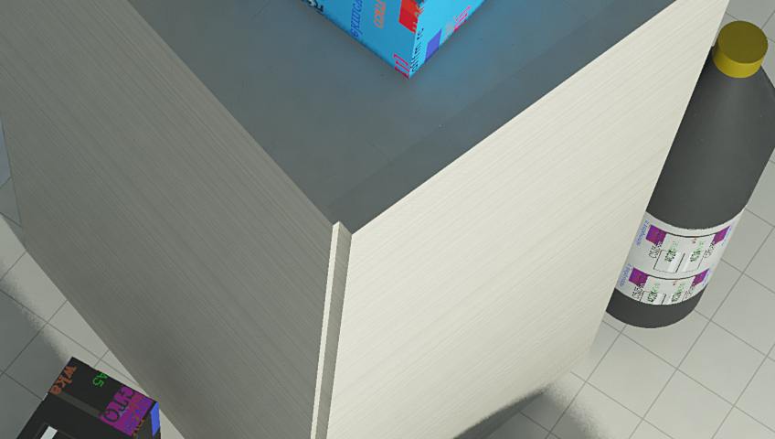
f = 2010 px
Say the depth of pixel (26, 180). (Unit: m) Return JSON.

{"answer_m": 1.31}

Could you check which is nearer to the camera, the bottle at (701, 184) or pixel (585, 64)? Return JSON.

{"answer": "pixel (585, 64)"}

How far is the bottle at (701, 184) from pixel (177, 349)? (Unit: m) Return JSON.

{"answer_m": 0.34}

